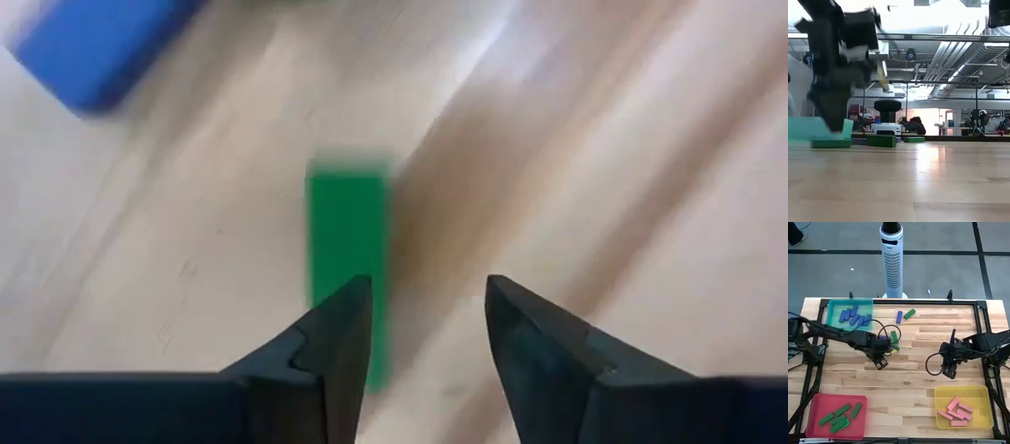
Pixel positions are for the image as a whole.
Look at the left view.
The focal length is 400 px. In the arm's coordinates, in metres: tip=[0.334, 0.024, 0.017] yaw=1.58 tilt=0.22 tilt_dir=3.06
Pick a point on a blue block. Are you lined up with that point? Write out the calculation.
Blue block: at (100, 50)
Going straight down, the gripper lands at: (424, 270)
Error right in the picture ≈ -0.091 m
Error up in the picture ≈ 0.068 m
Picture right, in the arm's axes = (cos(yaw), sin(yaw)) = (cos(1.58), sin(1.58)) = (-0.009, 1.000)
Picture up, in the arm's axes = (-sin(yaw), cos(yaw)) = (-1.000, -0.009)
Move = error right × picture right + error up × picture up = -0.091 × (-0.009, 1.000) + 0.068 × (-1.000, -0.009) = (-0.067, -0.092) m
Target = tip + move = (0.334, 0.024) + (-0.067, -0.092) = (0.267, -0.068) m
Length of the move = √((-0.067)² + (-0.092)²) = 0.114 m
Lined up (within 0.02 m)? 0.114 ≥ 0.02, so no
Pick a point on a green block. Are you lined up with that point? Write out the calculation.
Green block: at (348, 234)
Going straight down, the gripper lands at: (424, 270)
Error right in the picture ≈ -0.024 m
Error up in the picture ≈ 0.015 m
Picture right, in the arm's axes = (cos(yaw), sin(yaw)) = (cos(1.58), sin(1.58)) = (-0.009, 1.000)
Picture up, in the arm's axes = (-sin(yaw), cos(yaw)) = (-1.000, -0.009)
Move = error right × picture right + error up × picture up = -0.024 × (-0.009, 1.000) + 0.015 × (-1.000, -0.009) = (-0.015, -0.024) m
Target = tip + move = (0.334, 0.024) + (-0.015, -0.024) = (0.319, 0.000) m
Length of the move = √((-0.015)² + (-0.024)²) = 0.028 m
Lined up (within 0.02 m)? 0.028 ≥ 0.02, so no
